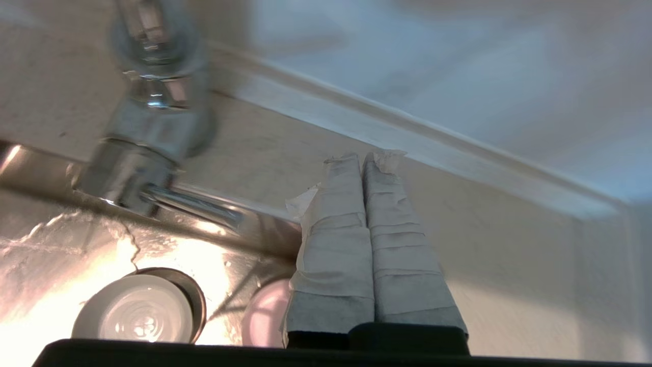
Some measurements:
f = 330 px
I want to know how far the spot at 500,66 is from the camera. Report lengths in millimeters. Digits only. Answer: 222
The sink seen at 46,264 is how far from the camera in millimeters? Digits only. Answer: 408
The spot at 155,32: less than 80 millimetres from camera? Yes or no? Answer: No
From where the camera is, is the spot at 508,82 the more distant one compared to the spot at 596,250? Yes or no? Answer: No
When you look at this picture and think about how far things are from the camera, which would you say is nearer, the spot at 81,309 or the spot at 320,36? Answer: spot at 320,36
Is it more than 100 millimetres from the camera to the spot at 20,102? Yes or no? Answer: Yes
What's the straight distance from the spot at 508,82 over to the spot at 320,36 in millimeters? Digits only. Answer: 138
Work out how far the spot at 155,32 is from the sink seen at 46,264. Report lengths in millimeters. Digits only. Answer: 405
